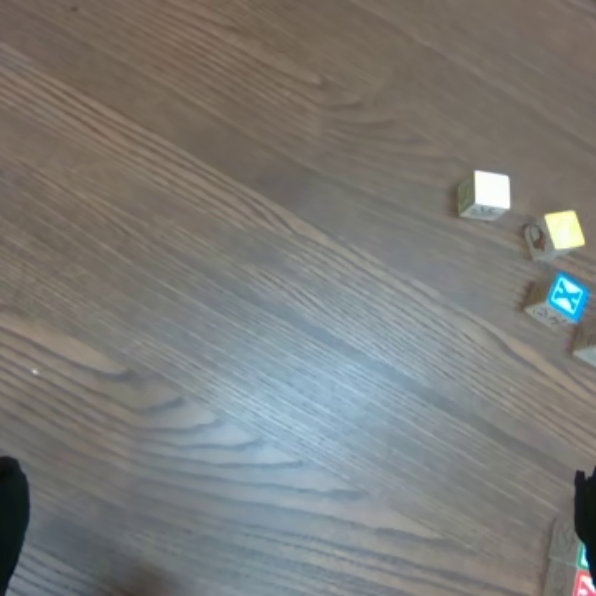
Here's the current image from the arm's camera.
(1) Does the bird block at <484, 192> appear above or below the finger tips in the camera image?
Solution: Above
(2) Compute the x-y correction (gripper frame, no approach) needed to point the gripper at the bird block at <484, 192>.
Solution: Right 14.4 cm / down 3.8 cm
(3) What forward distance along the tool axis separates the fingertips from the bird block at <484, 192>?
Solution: 34.4 cm
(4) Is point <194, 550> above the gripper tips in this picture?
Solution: No
